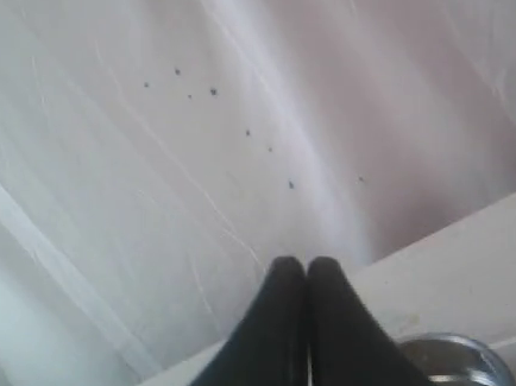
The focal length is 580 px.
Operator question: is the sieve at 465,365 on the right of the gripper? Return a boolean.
True
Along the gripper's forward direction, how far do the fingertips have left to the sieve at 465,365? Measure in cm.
Approximately 25.3cm
